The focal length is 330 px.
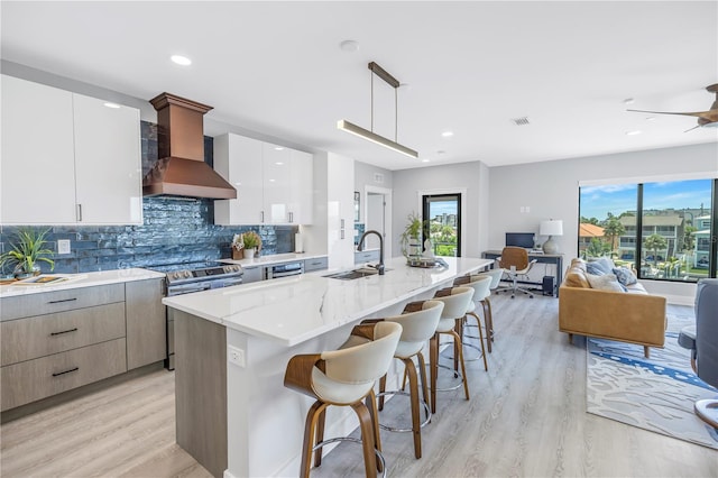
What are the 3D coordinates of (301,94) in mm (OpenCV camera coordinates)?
(-560, -1398, 3238)

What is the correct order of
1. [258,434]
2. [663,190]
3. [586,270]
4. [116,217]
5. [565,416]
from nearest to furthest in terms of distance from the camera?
1. [258,434]
2. [565,416]
3. [116,217]
4. [586,270]
5. [663,190]

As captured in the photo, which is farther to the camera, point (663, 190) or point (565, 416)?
point (663, 190)

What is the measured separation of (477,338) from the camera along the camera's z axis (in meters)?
3.51

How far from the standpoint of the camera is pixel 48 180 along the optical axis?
2.61m

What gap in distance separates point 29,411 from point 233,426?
1955 mm

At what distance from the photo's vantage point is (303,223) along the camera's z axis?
5.07 meters

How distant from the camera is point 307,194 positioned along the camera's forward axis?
509 centimetres

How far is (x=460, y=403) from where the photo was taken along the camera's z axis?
8.29 ft

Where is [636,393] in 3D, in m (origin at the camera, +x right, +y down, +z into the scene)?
(2.23, 1.24, 2.68)

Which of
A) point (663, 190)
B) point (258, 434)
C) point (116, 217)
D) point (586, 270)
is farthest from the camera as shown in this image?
point (663, 190)

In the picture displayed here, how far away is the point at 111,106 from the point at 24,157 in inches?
31.2

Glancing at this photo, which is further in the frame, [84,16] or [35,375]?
[35,375]

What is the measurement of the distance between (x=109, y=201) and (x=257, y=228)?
6.29 feet

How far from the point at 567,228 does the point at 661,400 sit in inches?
175

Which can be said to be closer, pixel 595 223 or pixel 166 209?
pixel 166 209

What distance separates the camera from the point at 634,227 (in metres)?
6.00

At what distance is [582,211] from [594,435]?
5377 mm

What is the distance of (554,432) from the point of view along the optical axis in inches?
86.0

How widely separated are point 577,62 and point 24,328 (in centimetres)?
449

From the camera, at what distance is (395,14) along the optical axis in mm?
2004

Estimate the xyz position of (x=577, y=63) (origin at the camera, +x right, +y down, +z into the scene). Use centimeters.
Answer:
(170, -137, 261)

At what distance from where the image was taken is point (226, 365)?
163cm
